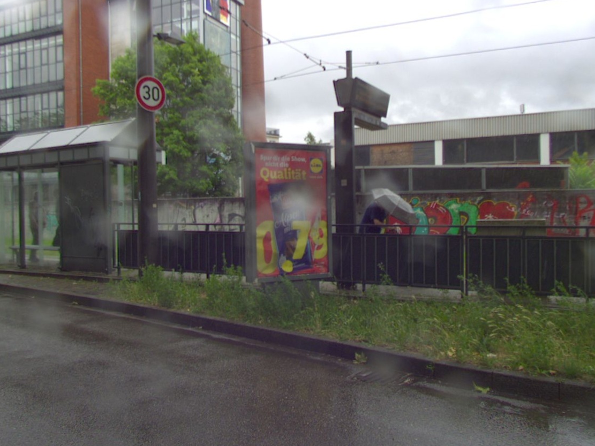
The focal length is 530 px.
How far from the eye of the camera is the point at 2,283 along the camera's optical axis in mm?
10615

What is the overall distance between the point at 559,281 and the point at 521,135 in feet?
55.3

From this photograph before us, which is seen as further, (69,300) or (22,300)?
(22,300)

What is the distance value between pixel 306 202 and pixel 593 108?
1802 cm

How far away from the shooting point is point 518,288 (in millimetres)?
7058

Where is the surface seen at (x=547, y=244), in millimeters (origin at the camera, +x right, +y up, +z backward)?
(3117, -266, -6923)

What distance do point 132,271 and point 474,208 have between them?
10.7 m

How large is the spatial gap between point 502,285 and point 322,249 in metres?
2.38

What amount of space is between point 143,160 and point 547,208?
1181cm

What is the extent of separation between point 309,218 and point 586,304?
3.47 m

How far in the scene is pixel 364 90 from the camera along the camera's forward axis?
8.54m

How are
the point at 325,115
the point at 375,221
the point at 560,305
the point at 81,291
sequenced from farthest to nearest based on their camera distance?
the point at 81,291, the point at 375,221, the point at 325,115, the point at 560,305

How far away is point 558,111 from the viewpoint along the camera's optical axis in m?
21.5

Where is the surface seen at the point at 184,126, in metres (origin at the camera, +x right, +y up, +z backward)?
(-6.68, 5.53, -31.03)

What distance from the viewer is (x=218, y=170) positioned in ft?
108

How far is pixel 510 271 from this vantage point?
711 cm

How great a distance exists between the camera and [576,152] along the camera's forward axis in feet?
70.1

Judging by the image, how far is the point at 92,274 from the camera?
10486 millimetres

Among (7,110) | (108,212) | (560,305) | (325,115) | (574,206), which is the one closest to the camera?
(560,305)

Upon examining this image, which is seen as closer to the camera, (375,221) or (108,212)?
(375,221)

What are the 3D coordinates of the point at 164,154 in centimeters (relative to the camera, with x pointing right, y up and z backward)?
(-299, 149, -1176)

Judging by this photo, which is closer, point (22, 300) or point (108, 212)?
point (22, 300)

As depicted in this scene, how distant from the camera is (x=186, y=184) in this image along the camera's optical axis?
31892 millimetres
